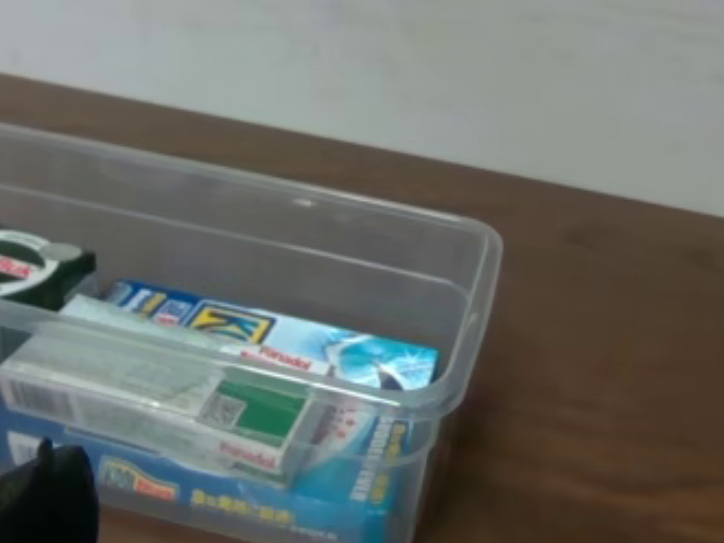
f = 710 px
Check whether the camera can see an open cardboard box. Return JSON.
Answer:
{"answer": false}
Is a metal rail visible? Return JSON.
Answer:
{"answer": false}
